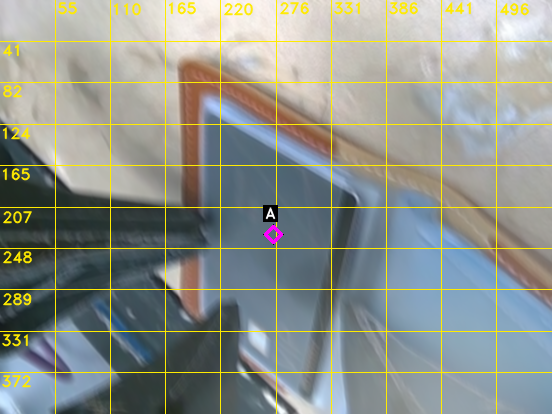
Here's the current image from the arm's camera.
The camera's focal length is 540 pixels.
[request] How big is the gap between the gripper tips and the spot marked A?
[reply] 23 mm
